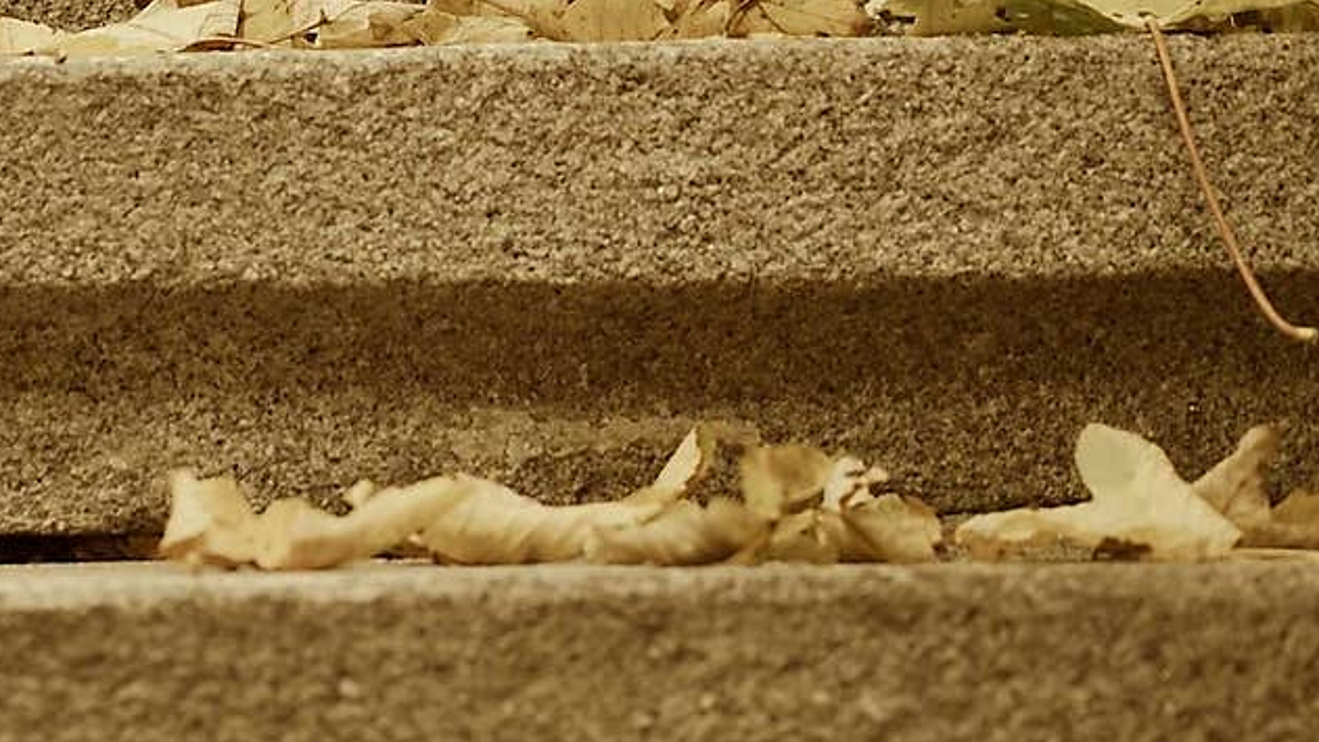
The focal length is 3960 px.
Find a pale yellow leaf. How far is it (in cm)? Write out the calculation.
Position in the image: (1111, 511)
Edge pixels: (956, 527), (1215, 504)
Size in pixels = sqrt((1215 - 956)^2 + (527 - 504)^2) = 260 px
True size ≈ 7.6 cm
Depth = focal length * true size / size in pixels = 3960 * 7.6 / 260 = 115.8 cm
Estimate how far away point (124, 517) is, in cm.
121.7
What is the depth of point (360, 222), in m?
1.201
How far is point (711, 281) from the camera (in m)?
1.200
